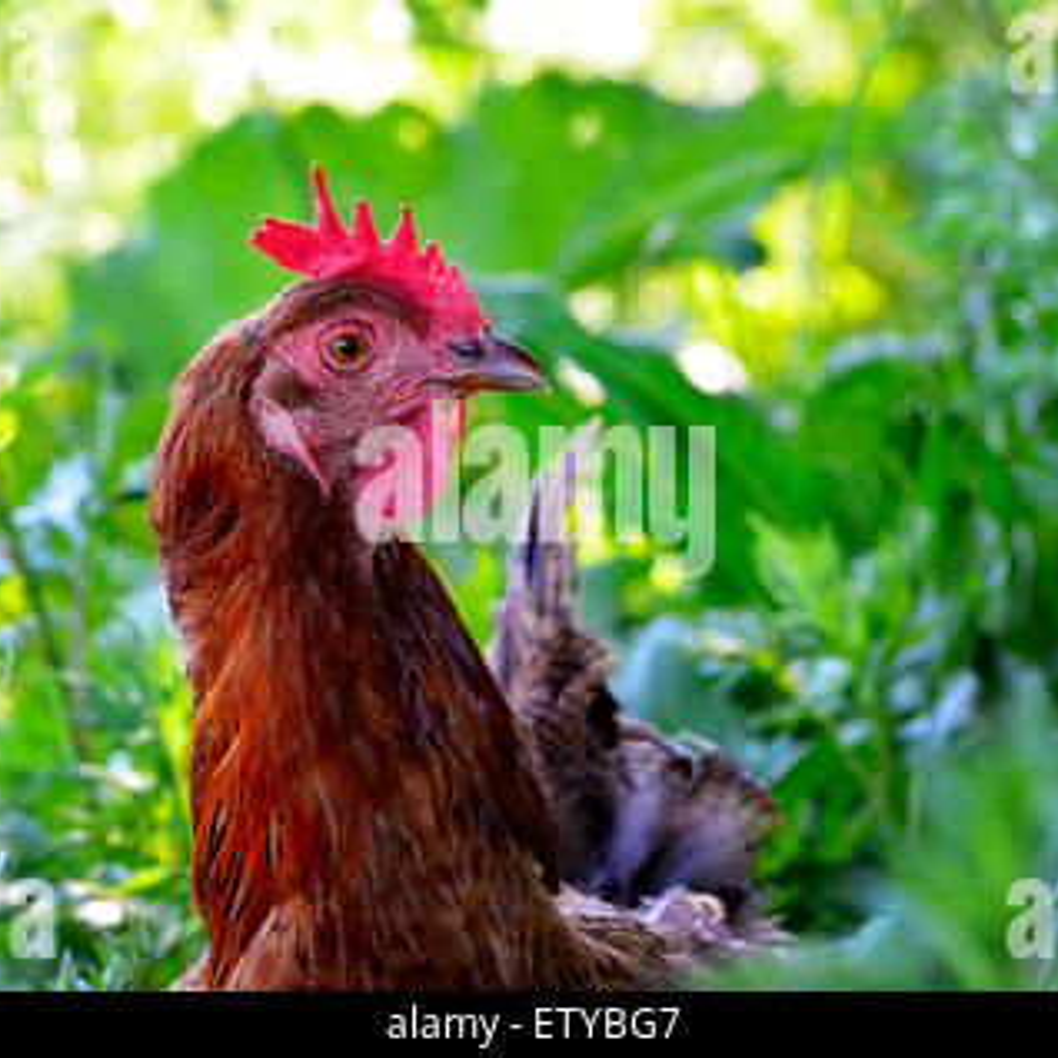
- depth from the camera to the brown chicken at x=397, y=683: 52.0 cm
